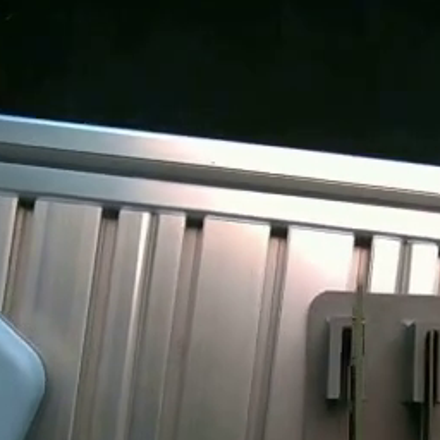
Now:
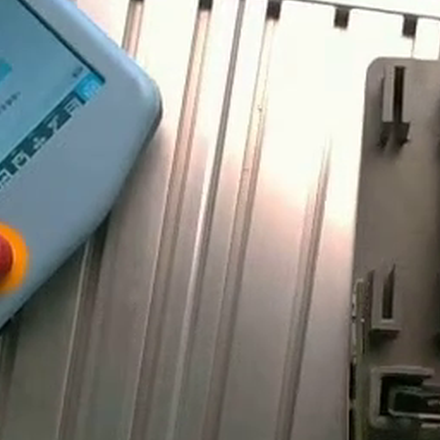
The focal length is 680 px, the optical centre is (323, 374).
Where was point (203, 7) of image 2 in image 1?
[108, 224]
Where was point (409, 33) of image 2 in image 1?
[363, 252]
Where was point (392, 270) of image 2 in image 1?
out of view
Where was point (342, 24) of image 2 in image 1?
[281, 241]
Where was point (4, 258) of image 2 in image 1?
out of view
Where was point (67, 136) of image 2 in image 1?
out of view
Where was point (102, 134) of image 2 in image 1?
out of view
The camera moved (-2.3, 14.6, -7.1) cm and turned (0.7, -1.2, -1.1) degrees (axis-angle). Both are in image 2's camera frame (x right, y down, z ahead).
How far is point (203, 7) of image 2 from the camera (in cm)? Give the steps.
Match in image 1: (108, 224)
Lens distortion: small
Without the rotation = (108, 224) rotated by (-0.7, 1.2, 1.1) degrees = (127, 230)
Shift in y = 230 - 7 = 223 px
Pixels from centre = 230 - 374 = -144 px
Depth = (focal length * move down - pixels from centre * move ahead) / shift = (680 * 14.6 - (-144) * (-7.1)) / 223 = (9928 - 1022.4) / 223 = 8905.6 / 223 = 39.9 cm
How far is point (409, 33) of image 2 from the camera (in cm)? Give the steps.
Match in image 1: (363, 252)
Lens distortion: small
Without the rotation = (363, 252) rotated by (-0.7, 1.2, 1.1) degrees = (379, 261)
Shift in y = 261 - 33 = 228 px
Pixels from centre = 261 - 374 = -113 px
Depth = (focal length * move down - pixels from centre * move ahead) / shift = (680 * 14.6 - (-113) * (-7.1)) / 228 = (9928 - 802.3) / 228 = 9125.7 / 228 = 40.0 cm
